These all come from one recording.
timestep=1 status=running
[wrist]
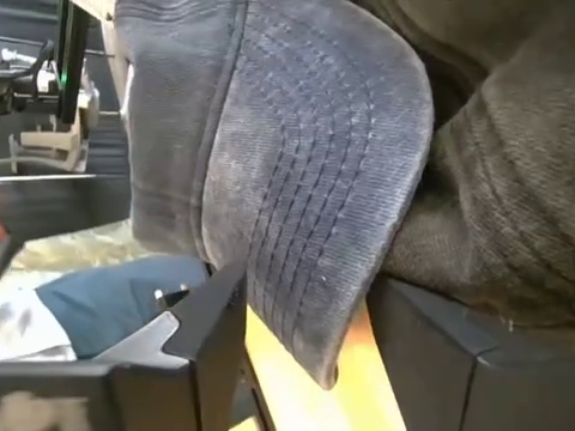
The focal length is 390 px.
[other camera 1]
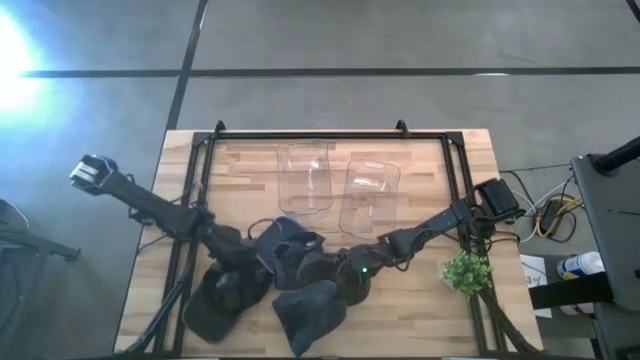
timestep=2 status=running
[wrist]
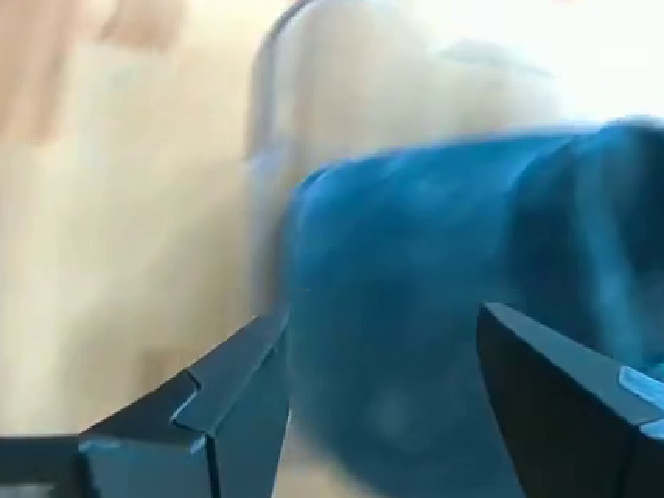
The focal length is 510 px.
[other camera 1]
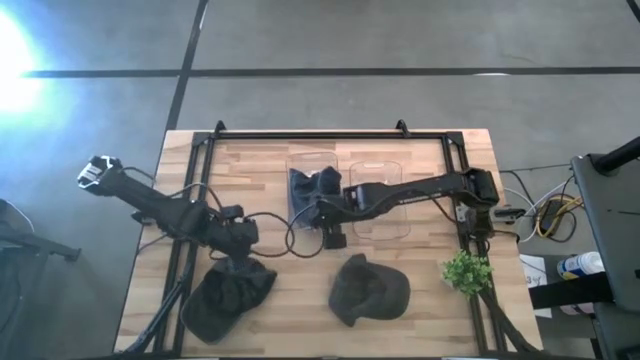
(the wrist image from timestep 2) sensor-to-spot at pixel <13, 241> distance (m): 0.2
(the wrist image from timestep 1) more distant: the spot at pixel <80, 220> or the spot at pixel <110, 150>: spot at pixel <110, 150>
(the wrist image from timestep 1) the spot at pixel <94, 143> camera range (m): 2.2
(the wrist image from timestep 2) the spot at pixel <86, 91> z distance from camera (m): 0.2
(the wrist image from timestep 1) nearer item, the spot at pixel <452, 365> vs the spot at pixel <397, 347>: spot at pixel <452, 365>
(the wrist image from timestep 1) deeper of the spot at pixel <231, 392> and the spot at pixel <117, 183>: spot at pixel <117, 183>
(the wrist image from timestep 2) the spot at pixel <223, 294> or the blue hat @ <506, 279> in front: blue hat @ <506, 279>
